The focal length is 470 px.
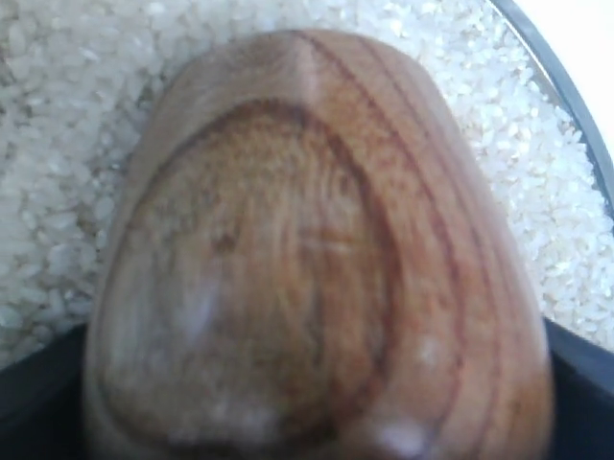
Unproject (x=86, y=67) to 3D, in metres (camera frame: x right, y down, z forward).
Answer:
(-0.044, -0.029, 0.095)

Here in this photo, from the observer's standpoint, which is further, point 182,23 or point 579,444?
point 182,23

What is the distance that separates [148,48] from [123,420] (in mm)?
72

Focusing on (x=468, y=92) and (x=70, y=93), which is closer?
(x=70, y=93)

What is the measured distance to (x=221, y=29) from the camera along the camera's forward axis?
0.104 meters

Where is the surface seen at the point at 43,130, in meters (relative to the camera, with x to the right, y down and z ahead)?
(-0.052, -0.016, 0.093)

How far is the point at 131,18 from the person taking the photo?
0.320 feet

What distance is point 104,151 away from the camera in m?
0.097

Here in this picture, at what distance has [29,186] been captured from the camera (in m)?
0.093

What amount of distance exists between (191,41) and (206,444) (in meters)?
0.079

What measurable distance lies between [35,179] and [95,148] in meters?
0.013

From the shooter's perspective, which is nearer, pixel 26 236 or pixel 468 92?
pixel 26 236

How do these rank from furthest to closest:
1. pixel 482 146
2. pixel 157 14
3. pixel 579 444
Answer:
pixel 482 146, pixel 157 14, pixel 579 444

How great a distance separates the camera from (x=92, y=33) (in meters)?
0.095

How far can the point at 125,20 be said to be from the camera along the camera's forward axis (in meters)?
0.097

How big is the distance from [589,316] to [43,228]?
13.6 cm

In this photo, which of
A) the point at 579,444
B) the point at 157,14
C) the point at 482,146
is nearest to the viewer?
the point at 579,444

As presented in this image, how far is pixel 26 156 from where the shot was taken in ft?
0.303

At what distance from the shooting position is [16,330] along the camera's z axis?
9.2cm

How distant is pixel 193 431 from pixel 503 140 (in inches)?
4.22

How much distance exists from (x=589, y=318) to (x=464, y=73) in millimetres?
75

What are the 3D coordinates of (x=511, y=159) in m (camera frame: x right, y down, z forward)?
(0.056, -0.014, 0.130)

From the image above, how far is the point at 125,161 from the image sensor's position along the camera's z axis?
0.099 m
